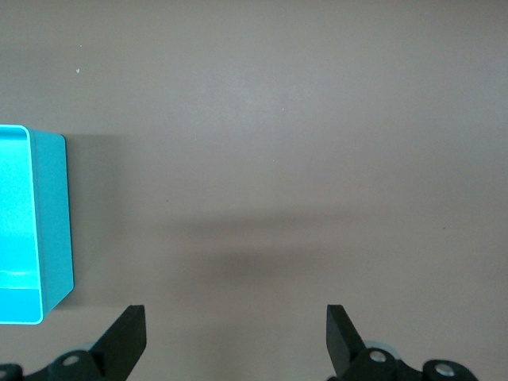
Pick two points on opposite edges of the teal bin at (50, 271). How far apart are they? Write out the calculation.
Actual size ~ 30.9 cm
Edge pixels: (36, 131), (36, 323)
Apparent size = 323 - 131 = 192 px
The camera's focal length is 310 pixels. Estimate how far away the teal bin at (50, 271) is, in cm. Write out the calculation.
Distance = focal length * actual size / apparent size = 310 * 30.9 / 192 = 49.9 cm
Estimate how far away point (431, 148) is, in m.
0.556
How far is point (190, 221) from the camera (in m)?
0.579
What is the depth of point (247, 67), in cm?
53.7
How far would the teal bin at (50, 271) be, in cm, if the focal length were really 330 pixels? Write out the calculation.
Distance = focal length * actual size / apparent size = 330 * 30.9 / 192 = 53.1 cm
